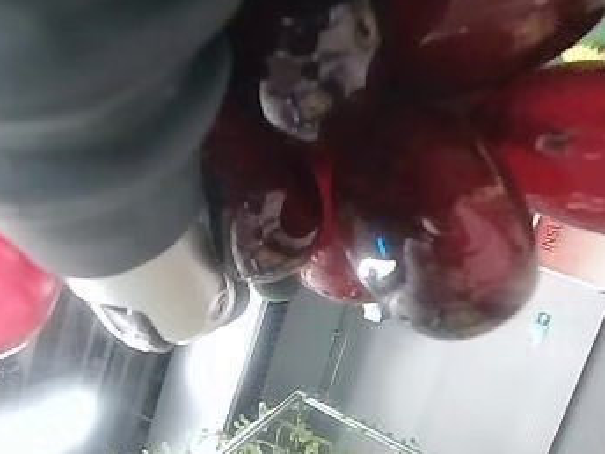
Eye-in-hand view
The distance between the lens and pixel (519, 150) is 10.2 centimeters.
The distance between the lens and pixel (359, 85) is 9.6 centimeters.
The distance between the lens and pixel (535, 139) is 10.0 centimeters.
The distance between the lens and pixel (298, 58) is 9.2 centimeters.
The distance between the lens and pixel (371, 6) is 9.3 centimeters.
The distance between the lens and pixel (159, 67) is 7.0 centimeters.
